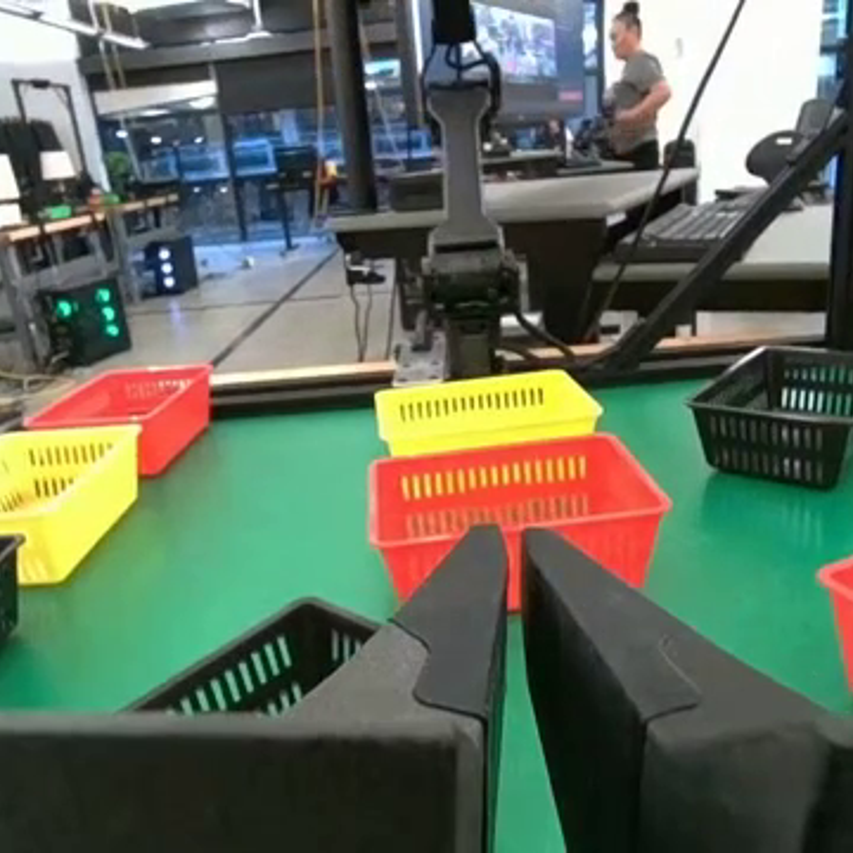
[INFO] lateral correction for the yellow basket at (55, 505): Left
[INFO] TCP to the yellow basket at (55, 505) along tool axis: 33 centimeters
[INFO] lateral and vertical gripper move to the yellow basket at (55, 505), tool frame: Left 25 centimeters, then down 15 centimeters
